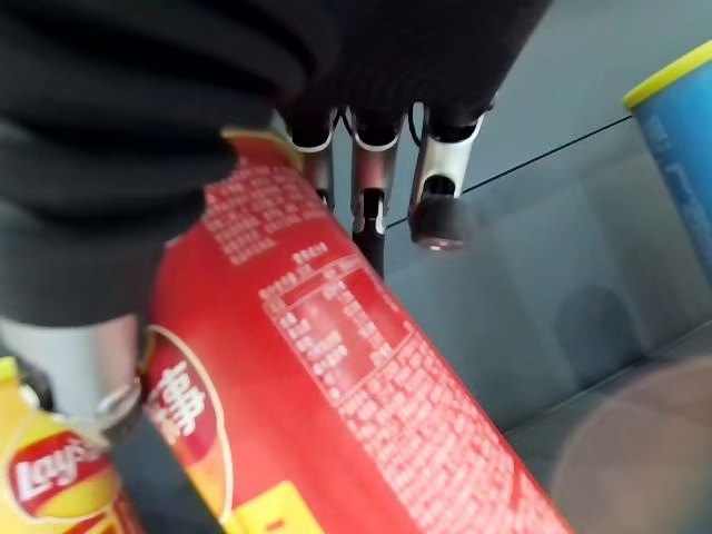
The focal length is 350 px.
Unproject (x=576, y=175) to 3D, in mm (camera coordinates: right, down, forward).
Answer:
(254, -116, 377)

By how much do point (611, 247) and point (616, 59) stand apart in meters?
0.224

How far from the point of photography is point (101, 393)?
0.230 feet

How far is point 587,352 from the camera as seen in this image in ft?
1.161

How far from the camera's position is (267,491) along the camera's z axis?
0.074m

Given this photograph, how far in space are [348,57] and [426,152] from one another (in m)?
0.064

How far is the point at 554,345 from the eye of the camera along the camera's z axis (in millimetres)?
352

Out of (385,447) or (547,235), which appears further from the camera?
(547,235)

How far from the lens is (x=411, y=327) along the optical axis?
0.314 feet

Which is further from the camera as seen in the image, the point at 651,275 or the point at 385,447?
the point at 651,275

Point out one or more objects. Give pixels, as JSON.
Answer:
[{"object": "blue can", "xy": [679, 146]}, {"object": "red chip can", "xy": [367, 368]}]

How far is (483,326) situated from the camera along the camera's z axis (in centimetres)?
35.0

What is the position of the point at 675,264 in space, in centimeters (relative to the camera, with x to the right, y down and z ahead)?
(36.2, -2.1, 37.6)

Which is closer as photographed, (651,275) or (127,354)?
(127,354)

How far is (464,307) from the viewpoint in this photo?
35.1 centimetres

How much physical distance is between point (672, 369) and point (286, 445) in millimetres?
398

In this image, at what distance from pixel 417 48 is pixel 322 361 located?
65 millimetres

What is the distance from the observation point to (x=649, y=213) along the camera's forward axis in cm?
38.0
